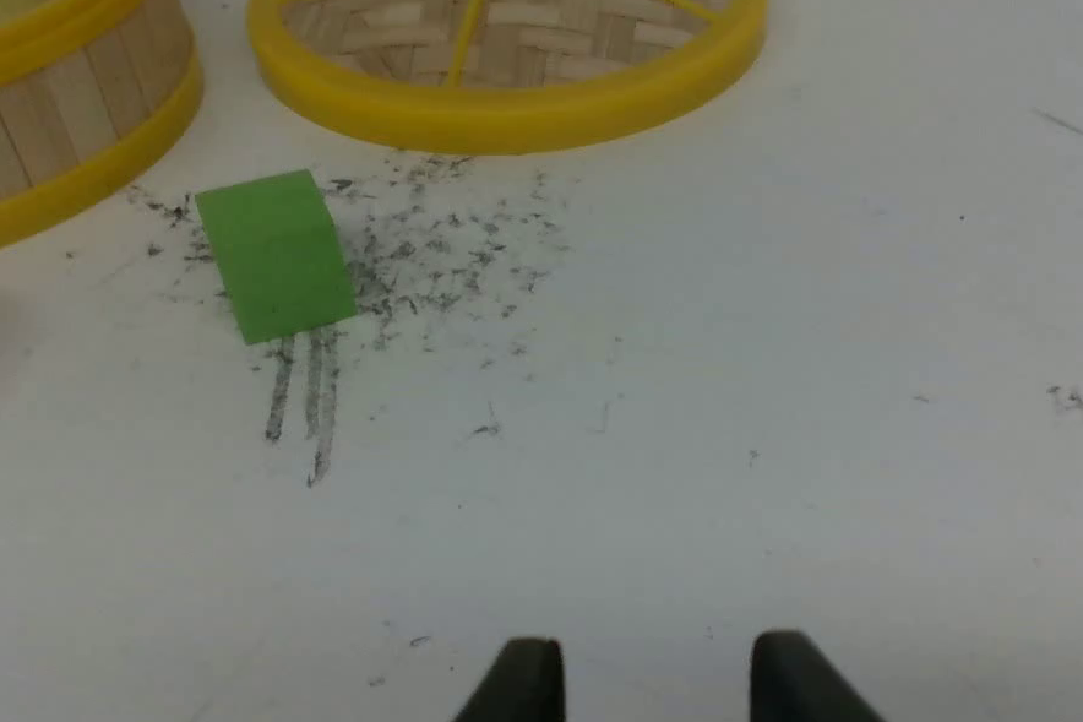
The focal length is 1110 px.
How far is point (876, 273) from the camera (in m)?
0.35
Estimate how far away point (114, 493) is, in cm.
29.3
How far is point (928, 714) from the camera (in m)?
0.24
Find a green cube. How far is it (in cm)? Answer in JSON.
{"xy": [267, 216], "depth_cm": 32.3}
